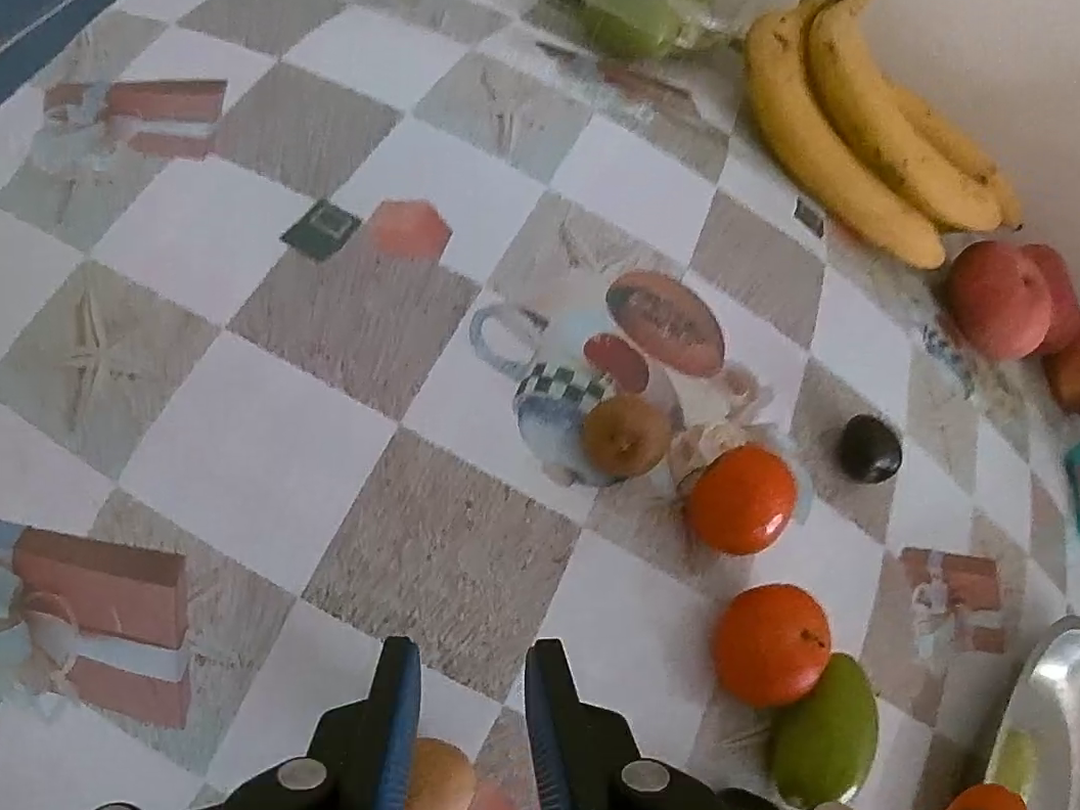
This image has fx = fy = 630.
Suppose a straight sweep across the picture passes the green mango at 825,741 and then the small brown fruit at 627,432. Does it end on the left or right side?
Left
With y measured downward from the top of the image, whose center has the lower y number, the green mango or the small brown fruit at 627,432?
The small brown fruit
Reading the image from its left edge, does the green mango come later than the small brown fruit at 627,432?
Yes
